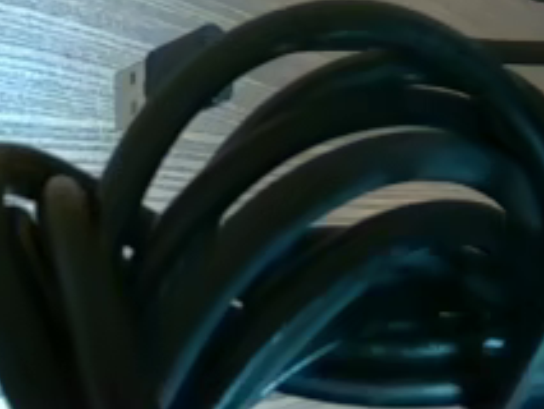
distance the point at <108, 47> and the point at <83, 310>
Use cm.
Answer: Roughly 23.0cm
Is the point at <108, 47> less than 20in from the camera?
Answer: Yes
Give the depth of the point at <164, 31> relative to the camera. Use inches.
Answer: Roughly 12.4in
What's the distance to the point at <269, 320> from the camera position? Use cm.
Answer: Roughly 9.8cm
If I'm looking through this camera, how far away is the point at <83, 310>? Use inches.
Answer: Roughly 3.0in
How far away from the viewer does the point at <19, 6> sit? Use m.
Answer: Roughly 0.257m
